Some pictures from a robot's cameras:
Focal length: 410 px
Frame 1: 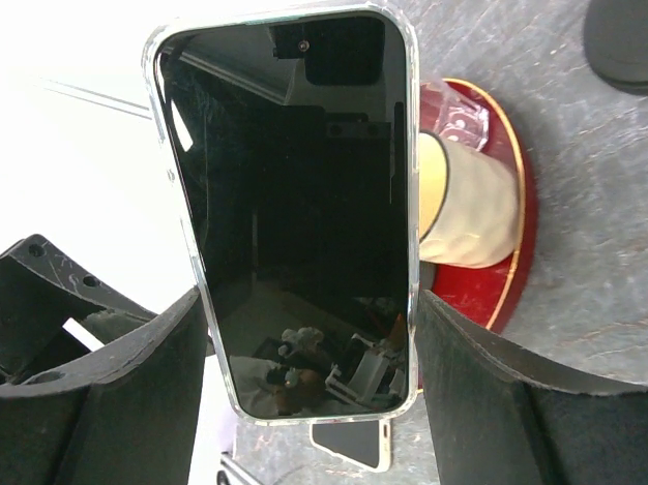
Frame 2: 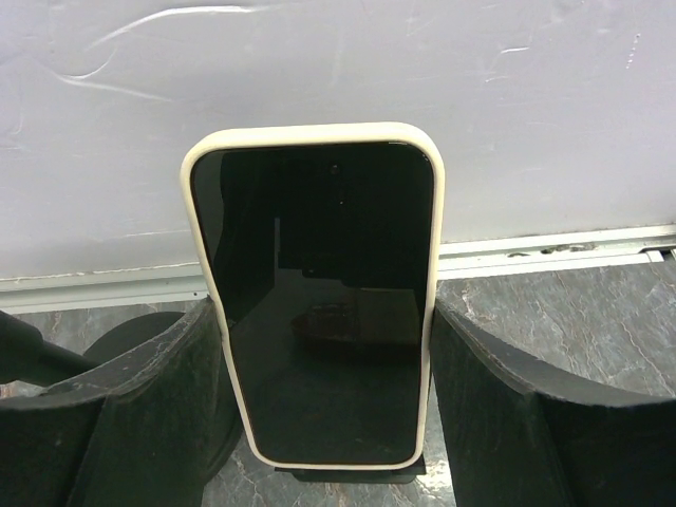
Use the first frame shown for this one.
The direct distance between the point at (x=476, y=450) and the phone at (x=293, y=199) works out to 8.2cm.
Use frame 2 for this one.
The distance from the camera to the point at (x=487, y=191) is 28.2cm.
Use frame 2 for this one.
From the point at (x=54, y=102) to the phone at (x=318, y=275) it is 17.2cm.
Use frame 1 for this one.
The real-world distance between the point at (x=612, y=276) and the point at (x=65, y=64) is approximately 98.5cm.
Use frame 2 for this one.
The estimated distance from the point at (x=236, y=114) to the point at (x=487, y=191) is 17.2cm.
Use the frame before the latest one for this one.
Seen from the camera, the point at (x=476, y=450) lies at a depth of 9.0cm.
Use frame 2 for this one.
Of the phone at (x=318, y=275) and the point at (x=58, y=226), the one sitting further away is the point at (x=58, y=226).
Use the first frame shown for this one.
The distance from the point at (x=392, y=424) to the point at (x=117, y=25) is 78.2cm.
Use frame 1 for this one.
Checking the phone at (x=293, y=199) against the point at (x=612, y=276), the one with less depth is the phone at (x=293, y=199).
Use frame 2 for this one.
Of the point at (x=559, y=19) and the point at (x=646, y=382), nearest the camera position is the point at (x=559, y=19).
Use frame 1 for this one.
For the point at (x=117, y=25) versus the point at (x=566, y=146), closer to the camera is the point at (x=566, y=146).
